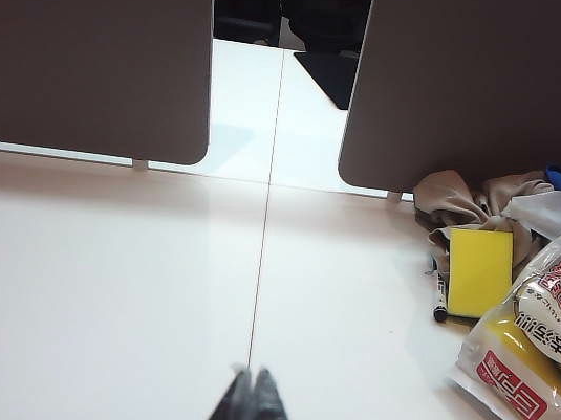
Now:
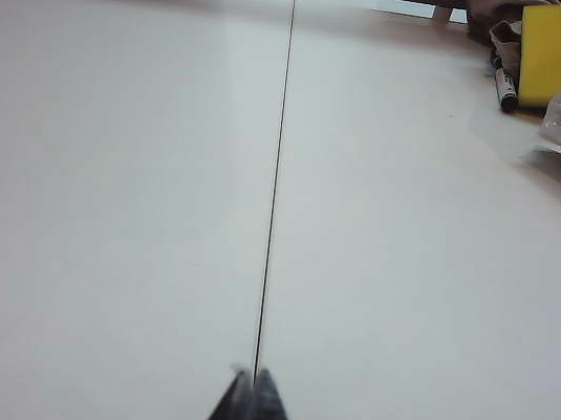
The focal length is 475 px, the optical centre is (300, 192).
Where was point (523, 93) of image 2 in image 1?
[451, 309]
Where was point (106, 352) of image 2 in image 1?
out of view
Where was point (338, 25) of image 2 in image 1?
[304, 218]
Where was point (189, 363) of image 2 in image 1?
out of view
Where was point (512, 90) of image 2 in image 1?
[443, 302]
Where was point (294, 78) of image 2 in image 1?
[263, 295]
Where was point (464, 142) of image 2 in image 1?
[398, 366]
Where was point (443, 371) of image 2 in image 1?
out of view
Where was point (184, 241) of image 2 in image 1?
out of view
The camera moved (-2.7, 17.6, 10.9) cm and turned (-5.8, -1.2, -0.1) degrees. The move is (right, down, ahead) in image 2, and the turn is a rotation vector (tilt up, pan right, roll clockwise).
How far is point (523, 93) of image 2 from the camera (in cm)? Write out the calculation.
Same point in image 1: (451, 309)
Lens distortion: small
With the camera's turn undone = (451, 309) rotated by (5.8, 1.2, 0.1) degrees = (459, 260)
Shift in y = 260 - 93 = 167 px
Pixels from centre = 260 - 192 = 68 px
Depth = (focal length * move down - pixels from centre * move ahead) / shift = (475 * 17.6 - 68 * 10.9) / 167 = (8360 - 741.2) / 167 = 7618.8 / 167 = 45.6 cm
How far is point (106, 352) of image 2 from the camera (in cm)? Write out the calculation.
Same point in image 1: out of view, so can't triangulate
Depth ~ 21.4 cm
